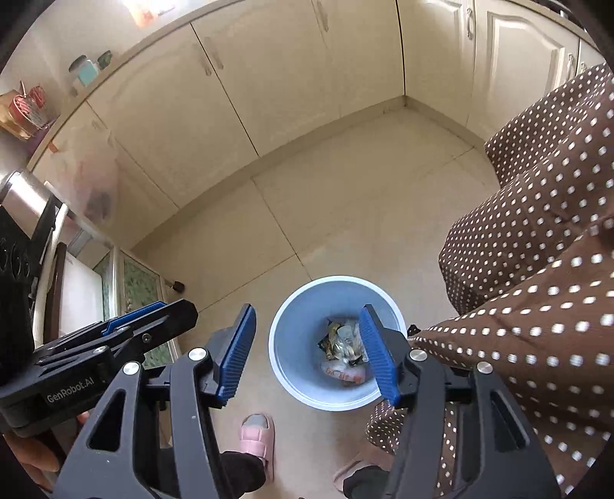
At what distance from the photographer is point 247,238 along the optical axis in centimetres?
88.5

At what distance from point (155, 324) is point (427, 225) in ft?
2.624

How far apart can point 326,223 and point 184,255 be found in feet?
2.022

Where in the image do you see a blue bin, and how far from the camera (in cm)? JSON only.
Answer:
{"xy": [292, 329], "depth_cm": 48.0}

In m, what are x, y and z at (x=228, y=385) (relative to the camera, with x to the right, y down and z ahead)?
(-0.028, 0.049, 0.073)

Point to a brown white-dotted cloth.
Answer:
(537, 288)

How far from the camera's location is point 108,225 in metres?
0.650

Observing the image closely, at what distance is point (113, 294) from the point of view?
45.8cm

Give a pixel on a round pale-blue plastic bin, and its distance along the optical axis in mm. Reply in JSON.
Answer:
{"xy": [292, 369], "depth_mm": 433}

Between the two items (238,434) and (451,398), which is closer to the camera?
(451,398)

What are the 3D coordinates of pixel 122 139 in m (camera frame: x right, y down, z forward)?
(-0.658, -0.405, 0.593)

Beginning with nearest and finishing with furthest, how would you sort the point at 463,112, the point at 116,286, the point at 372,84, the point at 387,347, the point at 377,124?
the point at 387,347, the point at 116,286, the point at 463,112, the point at 372,84, the point at 377,124

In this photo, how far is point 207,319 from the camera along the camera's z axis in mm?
764

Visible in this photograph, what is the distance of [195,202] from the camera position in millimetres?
984

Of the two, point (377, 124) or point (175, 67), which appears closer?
point (175, 67)

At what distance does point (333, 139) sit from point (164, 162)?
30.15 inches

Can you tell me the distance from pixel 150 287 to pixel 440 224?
0.990 metres

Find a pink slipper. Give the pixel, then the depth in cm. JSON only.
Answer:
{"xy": [257, 433], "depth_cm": 49.9}

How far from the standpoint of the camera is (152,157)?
72.1cm

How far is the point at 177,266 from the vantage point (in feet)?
3.008

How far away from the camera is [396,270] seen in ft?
2.234

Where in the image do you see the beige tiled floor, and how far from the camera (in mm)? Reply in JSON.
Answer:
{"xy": [345, 215], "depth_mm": 821}
